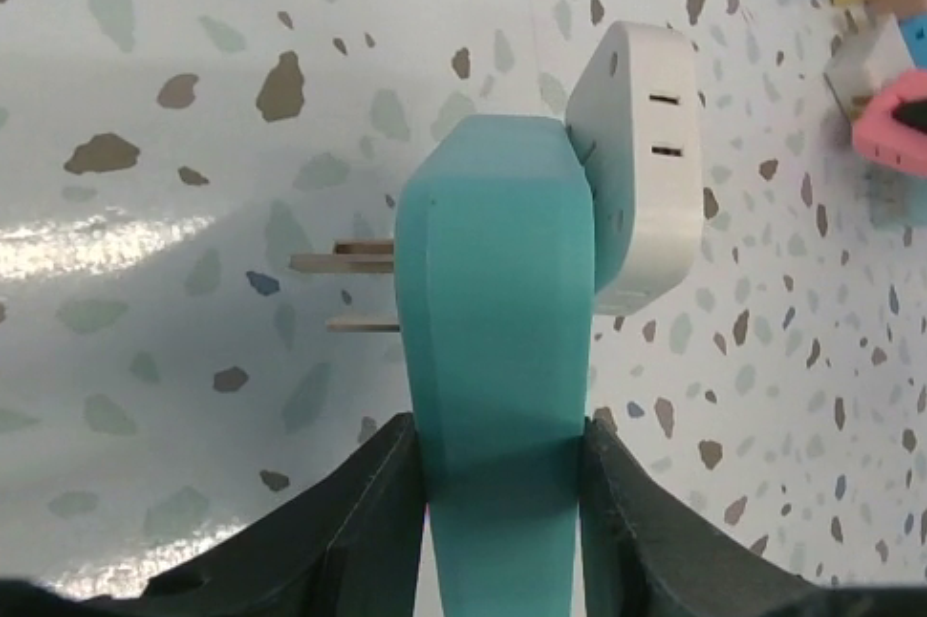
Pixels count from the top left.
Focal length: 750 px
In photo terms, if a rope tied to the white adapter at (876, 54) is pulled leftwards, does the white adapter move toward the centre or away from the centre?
toward the centre
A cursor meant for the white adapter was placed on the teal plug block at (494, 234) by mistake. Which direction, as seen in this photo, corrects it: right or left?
right
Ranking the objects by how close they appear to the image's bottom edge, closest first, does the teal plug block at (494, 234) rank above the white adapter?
yes
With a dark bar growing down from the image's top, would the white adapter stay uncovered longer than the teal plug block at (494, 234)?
no
